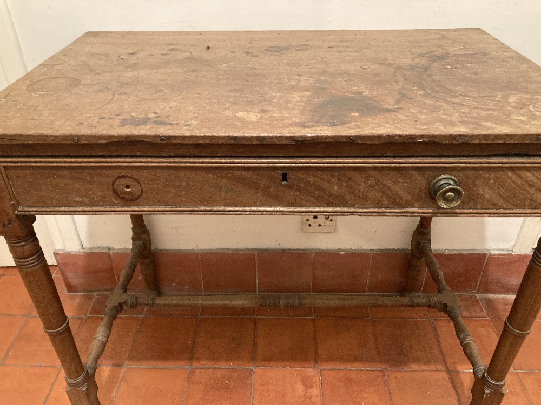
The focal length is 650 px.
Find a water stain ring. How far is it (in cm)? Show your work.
Pixel: (53, 85)
Edges: (26, 88), (80, 81)
Apparent span = √((80 − 26)² + (88 − 81)²) = 54 px
Real span ≈ 8.5 cm
Distance = focal length × real span / apparent span = 650 × 8.5 / 54 = 102.3 cm
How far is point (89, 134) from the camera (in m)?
0.904
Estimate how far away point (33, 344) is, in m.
1.356
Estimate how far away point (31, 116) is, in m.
0.943
